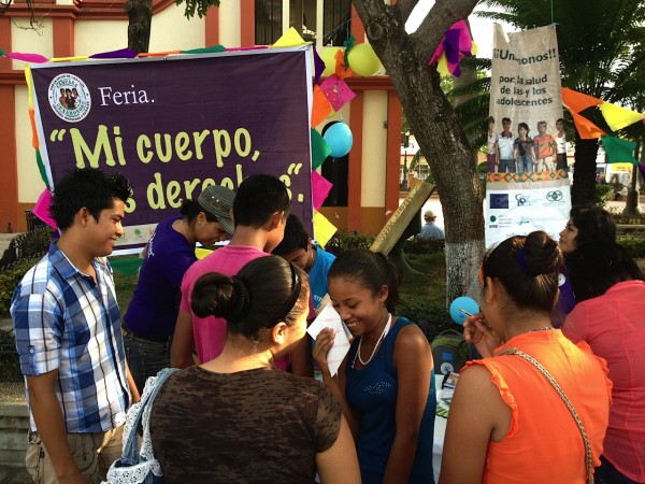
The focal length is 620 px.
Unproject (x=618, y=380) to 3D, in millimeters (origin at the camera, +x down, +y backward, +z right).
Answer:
(480, -2145, 1028)

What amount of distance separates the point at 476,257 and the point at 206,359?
295cm

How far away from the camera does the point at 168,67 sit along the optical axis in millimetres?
4414

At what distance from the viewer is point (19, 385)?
466cm

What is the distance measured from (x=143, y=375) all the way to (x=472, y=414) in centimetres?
237

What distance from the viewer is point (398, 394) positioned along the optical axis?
201 centimetres

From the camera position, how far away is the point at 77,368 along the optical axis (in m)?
2.29

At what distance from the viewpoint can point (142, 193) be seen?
14.6 ft

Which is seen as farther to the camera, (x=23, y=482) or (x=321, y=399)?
(x=23, y=482)

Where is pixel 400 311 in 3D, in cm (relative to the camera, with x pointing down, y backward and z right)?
(58, -516, 65)

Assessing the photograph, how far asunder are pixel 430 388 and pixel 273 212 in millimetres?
871

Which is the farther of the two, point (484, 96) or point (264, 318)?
point (484, 96)

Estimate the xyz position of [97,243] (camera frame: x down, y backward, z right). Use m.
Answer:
(0.01, -2.36, -0.86)

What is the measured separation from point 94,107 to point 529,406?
3774mm

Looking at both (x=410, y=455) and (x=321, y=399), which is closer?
(x=321, y=399)

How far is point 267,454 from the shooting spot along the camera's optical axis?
1.45m

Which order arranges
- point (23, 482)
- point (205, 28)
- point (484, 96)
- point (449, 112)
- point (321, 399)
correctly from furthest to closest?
1. point (205, 28)
2. point (484, 96)
3. point (449, 112)
4. point (23, 482)
5. point (321, 399)

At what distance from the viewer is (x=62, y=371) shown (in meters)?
2.26

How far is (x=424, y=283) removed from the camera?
973cm

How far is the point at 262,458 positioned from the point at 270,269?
1.54ft

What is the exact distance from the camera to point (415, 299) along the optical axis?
861 centimetres

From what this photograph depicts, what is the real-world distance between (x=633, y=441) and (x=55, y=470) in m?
2.03

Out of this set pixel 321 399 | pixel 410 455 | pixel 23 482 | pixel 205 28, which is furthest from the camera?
pixel 205 28
